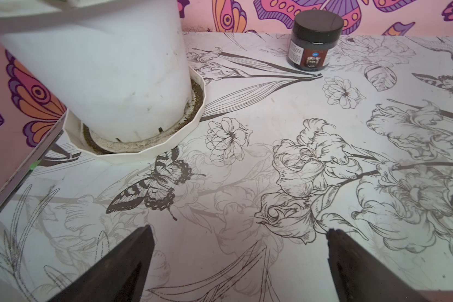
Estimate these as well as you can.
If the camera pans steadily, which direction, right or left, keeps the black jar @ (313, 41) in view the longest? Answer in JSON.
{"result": "right"}
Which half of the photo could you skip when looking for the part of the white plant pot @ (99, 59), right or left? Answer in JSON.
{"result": "right"}
